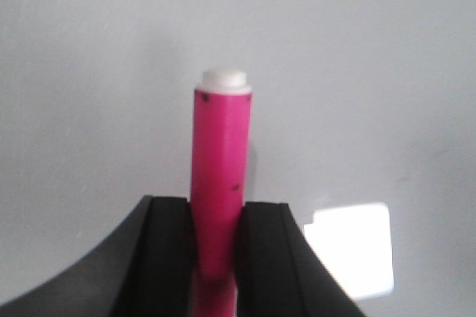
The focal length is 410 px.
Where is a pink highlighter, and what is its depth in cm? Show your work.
Pixel: (221, 183)
Edge pixels: (192, 212), (239, 214)
Span in the image = sqrt((239 - 192)**2 + (214 - 212)**2) = 47 px
Physical span ~ 1.2 cm
Distance = focal length * physical span / span in the image = 410 * 1.2 / 47 = 10.5 cm
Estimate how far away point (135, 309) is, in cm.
7.4
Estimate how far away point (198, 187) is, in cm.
10.3
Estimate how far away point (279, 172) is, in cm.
16.3
